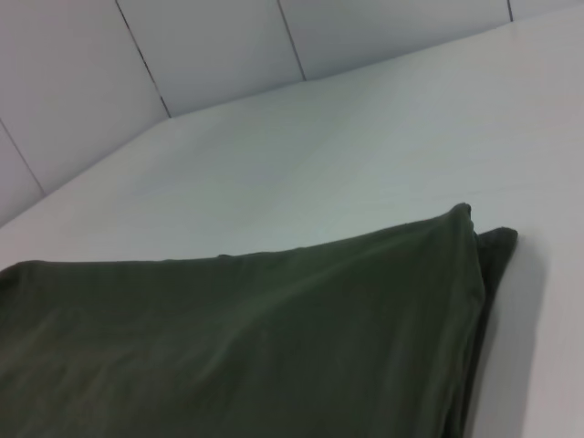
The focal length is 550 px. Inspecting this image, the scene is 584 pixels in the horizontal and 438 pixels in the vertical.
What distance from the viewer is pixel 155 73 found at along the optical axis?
4.143 feet

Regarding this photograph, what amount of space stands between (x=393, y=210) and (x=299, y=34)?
689 mm

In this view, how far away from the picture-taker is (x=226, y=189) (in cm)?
70.0

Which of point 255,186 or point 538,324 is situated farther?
point 255,186

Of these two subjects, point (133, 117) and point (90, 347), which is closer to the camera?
point (90, 347)

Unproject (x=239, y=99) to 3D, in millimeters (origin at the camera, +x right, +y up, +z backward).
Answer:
(-126, 264, -1212)

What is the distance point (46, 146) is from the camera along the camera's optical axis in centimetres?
105.1

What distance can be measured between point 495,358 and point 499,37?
731mm

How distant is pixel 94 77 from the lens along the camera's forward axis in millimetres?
1152

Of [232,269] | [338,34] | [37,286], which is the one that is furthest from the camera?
[338,34]

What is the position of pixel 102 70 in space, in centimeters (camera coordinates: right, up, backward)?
(-40.8, 31.4, -116.8)

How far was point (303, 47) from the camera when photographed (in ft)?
3.549

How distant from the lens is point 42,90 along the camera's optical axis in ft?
3.446

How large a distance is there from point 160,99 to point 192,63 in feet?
0.464

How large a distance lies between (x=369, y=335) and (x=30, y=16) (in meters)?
0.992

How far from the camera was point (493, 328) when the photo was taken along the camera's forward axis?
0.308 meters

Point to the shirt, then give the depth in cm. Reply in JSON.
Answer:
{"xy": [256, 347], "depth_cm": 35.5}

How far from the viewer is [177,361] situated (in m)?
0.385
